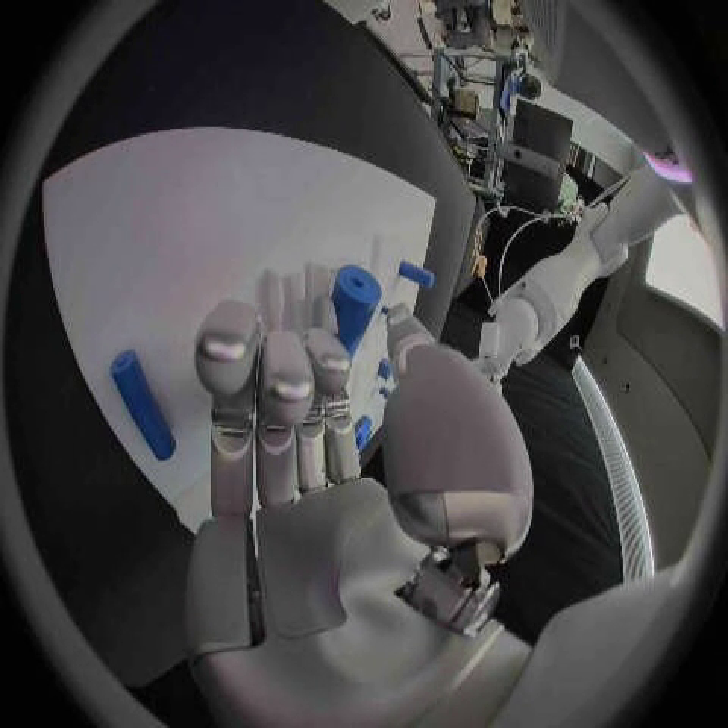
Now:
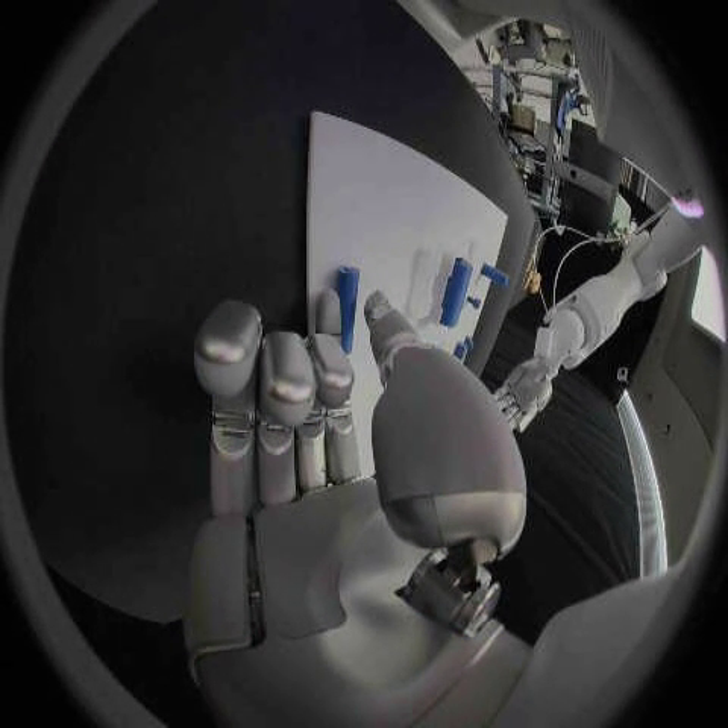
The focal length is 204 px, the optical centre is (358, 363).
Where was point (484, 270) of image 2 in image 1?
[404, 271]
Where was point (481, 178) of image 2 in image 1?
[386, 151]
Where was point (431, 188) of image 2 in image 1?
[275, 179]
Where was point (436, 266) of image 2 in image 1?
[311, 287]
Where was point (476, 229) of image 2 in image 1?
[385, 221]
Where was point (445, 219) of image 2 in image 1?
[315, 217]
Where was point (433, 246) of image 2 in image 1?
[297, 262]
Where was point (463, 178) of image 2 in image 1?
[347, 152]
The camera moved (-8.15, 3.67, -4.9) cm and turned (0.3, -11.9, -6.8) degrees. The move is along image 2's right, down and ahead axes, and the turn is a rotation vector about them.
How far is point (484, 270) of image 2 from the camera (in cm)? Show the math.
In image 1: (404, 271)
Lens distortion: too large to triangulate
Depth ≈ 26.9 cm
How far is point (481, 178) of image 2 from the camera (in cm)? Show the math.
In image 1: (386, 151)
Lens distortion: too large to triangulate
Depth ≈ 19.0 cm
